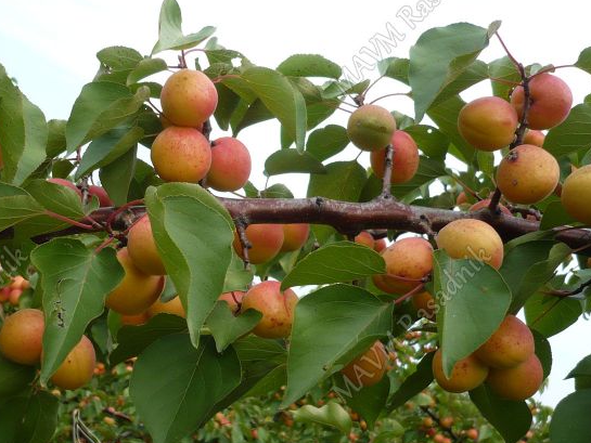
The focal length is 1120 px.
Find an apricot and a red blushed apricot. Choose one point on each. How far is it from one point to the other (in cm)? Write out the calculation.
Apricot: pixel (472, 242), depth ≈ 67.6 cm
Red blushed apricot: pixel (544, 101), depth ≈ 78.5 cm
Difference in the image plane ≈ 12.7 cm
Depth difference = 78.5 - 67.6 = 10.9 cm
Distance = √(difference in the image plane² + depth difference²) = √(12.7² + 10.9²) = 16.7 cm
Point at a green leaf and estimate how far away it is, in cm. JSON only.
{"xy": [192, 245], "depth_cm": 61.4}
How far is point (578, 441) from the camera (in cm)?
74.7
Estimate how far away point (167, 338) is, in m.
0.71
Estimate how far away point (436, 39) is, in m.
0.76
